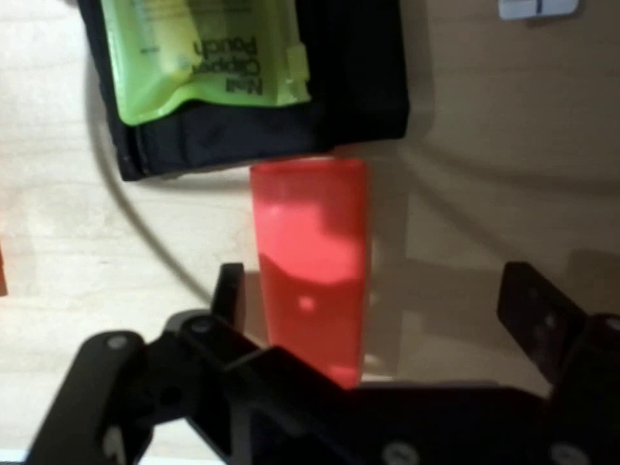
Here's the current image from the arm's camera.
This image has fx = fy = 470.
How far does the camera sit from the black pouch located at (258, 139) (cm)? 15.7 cm.
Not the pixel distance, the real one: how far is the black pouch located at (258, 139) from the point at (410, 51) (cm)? 6.3 cm.
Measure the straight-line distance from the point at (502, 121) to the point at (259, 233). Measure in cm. 9.8 cm.
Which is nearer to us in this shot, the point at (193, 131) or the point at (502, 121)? The point at (193, 131).
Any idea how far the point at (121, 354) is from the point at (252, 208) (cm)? 9.6 cm.
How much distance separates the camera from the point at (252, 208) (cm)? 18.7 cm.
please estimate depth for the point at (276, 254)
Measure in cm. 17.5 cm.
